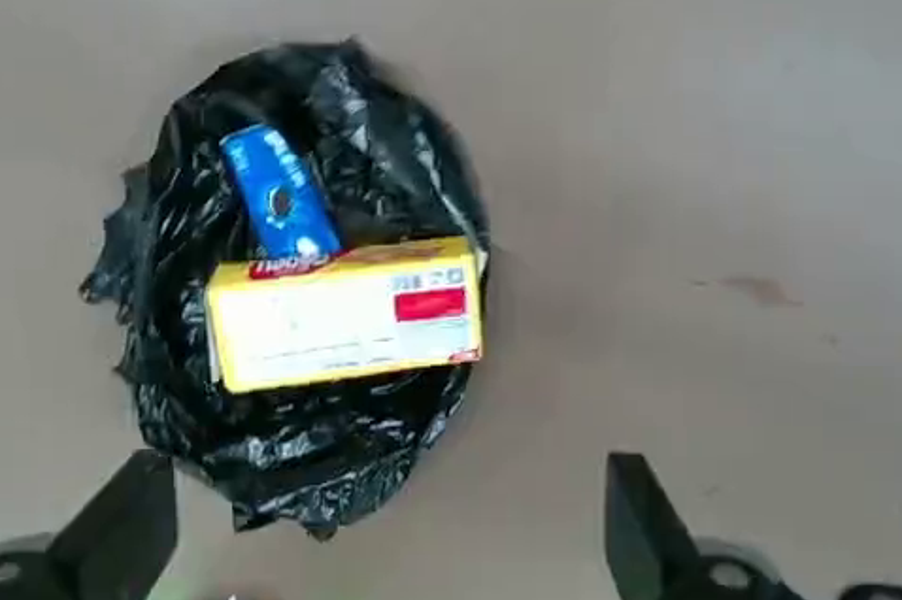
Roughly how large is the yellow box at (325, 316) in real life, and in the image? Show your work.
Real size ≈ 20.3 cm
Edge pixels: (208, 330), (478, 299)
Size in the image = sqrt((478 - 208)^2 + (330 - 299)^2) = 272 px
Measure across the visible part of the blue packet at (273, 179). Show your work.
Real size ≈ 10.7 cm
Edge pixels: (252, 127), (306, 258)
Size in the image = sqrt((306 - 252)^2 + (258 - 127)^2) = 142 px
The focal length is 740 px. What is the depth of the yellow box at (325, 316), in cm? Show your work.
Depth = focal length * real size / size in the image = 740 * 20.3 / 272 = 55.2 cm
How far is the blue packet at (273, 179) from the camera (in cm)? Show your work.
Depth = focal length * real size / size in the image = 740 * 10.7 / 142 = 55.8 cm
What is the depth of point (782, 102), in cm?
60.8
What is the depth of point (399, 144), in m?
0.533
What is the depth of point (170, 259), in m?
0.598
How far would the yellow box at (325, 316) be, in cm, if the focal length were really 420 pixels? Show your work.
Depth = focal length * real size / size in the image = 420 * 20.3 / 272 = 31.3 cm
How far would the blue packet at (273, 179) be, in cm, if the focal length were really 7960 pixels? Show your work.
Depth = focal length * real size / size in the image = 7960 * 10.7 / 142 = 599.8 cm
